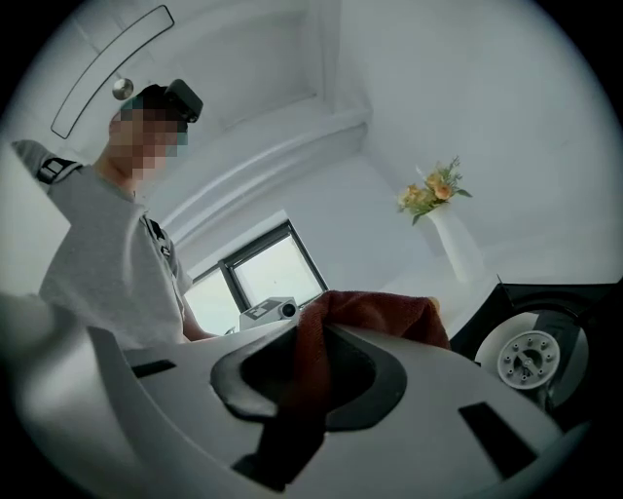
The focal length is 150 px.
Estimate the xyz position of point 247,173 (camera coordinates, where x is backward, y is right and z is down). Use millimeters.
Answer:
(-978, -460, -553)

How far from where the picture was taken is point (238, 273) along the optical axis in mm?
1579

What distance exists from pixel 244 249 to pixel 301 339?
1.586 metres

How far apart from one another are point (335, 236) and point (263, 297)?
102.8 centimetres

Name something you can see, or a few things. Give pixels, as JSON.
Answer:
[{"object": "red cloth", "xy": [380, 312]}, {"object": "portable stove", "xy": [531, 359]}]

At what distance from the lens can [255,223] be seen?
4.203ft

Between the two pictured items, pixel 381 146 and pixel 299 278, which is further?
pixel 299 278

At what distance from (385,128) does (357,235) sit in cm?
93.5

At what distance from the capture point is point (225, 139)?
1.280 m

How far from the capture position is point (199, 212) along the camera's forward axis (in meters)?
0.988

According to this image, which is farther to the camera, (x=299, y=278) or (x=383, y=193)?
(x=299, y=278)

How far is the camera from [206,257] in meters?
1.247

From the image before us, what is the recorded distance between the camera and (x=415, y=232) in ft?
4.018

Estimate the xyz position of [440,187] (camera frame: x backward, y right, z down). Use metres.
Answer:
(-0.268, 0.312, -0.145)

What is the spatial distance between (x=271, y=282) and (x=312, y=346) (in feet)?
5.126

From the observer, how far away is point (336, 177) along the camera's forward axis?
52.47 inches

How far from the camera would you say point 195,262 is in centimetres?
123.8

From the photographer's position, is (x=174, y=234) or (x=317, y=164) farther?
(x=317, y=164)
